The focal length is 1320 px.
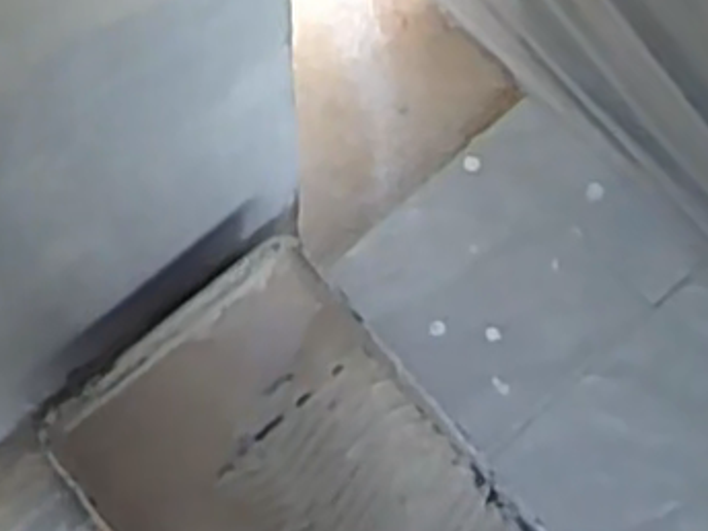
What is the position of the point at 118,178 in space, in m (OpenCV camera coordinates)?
(-0.155, -0.057, 0.860)

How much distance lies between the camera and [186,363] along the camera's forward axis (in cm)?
113.4

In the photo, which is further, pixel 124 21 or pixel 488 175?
pixel 488 175

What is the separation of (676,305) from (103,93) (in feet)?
3.35

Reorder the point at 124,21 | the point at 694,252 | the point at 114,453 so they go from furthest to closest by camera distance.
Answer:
1. the point at 694,252
2. the point at 114,453
3. the point at 124,21

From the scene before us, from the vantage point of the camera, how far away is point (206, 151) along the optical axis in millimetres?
967

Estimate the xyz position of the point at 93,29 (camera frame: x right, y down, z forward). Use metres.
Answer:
(-0.135, -0.123, 0.677)

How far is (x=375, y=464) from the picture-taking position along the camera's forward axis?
1.12 m

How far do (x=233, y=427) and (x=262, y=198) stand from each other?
0.654 feet

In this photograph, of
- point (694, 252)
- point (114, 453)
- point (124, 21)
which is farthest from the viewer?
point (694, 252)

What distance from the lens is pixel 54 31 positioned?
641 millimetres

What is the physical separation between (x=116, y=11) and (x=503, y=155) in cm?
102.3

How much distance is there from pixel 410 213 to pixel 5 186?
0.94 meters

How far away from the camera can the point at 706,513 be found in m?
1.56

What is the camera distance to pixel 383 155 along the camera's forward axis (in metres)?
1.71

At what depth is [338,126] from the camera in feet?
5.61

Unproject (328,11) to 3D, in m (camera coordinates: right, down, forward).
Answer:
(-0.034, -0.340, 1.763)

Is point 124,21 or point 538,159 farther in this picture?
point 538,159

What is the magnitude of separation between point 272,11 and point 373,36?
2.976 feet

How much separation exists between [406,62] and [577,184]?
27.3 centimetres

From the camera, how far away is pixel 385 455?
1124 millimetres

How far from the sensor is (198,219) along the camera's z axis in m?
1.08

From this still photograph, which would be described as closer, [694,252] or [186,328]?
[186,328]
